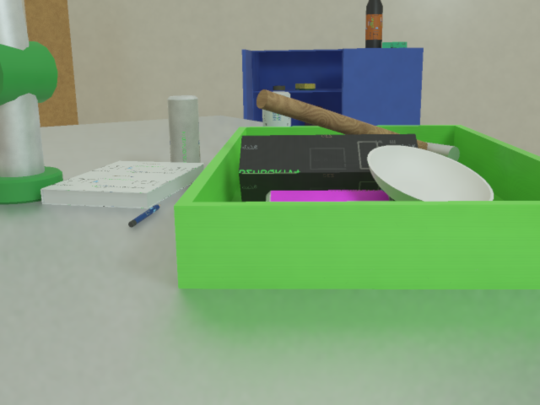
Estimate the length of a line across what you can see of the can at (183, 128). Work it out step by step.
Actual span ≈ 5.1 cm
Opposite edges: (169, 129), (199, 128)
Span in pixels = √((199 - 169)² + (129 - 128)²) = 30 px
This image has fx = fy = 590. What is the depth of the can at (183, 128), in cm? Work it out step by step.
Distance from the camera = focal length · actual span / span in pixels = 590 · 5.1 / 30 = 100.3 cm
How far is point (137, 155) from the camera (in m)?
1.254
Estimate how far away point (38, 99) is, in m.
0.873
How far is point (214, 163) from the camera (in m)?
0.705
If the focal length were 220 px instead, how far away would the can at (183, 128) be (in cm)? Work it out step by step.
Distance from the camera = focal length · actual span / span in pixels = 220 · 5.1 / 30 = 37.4 cm
